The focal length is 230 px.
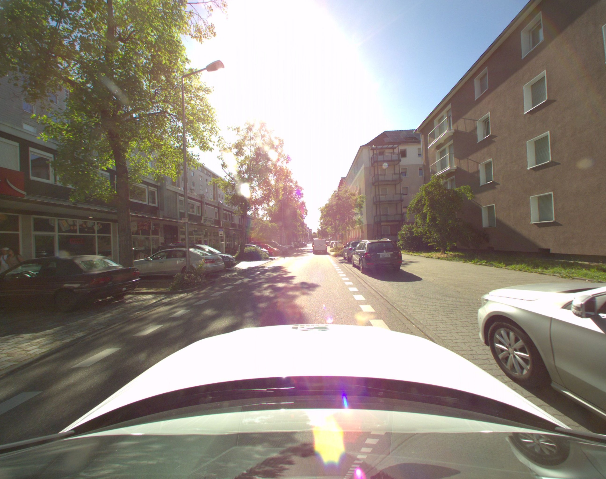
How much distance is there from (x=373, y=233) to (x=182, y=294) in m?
29.2

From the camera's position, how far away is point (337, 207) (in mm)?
22233

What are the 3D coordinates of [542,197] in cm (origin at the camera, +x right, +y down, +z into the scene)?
(1162, -196, 1118)

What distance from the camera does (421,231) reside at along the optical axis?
16521 mm

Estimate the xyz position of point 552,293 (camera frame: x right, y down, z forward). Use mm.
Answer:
(2177, 487, 2012)

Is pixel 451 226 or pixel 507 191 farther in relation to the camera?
pixel 451 226

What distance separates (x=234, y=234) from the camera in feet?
125

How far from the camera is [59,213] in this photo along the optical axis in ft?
38.1

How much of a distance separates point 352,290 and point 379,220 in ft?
86.4

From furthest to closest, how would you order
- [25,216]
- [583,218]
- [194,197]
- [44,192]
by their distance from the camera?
[194,197] → [44,192] → [25,216] → [583,218]

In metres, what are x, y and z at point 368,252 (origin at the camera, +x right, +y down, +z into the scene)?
(2.62, 0.61, 9.78)

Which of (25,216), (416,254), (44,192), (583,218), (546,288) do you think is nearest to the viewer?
(546,288)

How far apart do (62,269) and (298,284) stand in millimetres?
6600

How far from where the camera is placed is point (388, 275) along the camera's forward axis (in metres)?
9.19

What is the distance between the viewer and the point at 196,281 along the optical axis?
336 inches

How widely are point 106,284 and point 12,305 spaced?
2412 mm

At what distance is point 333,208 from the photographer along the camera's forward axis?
22.7 metres

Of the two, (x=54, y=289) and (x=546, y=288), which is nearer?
(x=546, y=288)

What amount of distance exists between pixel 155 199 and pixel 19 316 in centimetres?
1612

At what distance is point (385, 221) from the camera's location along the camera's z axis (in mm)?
32006

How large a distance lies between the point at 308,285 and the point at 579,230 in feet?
37.7

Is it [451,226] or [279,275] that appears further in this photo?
[451,226]

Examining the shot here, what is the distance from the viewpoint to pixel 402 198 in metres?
31.4
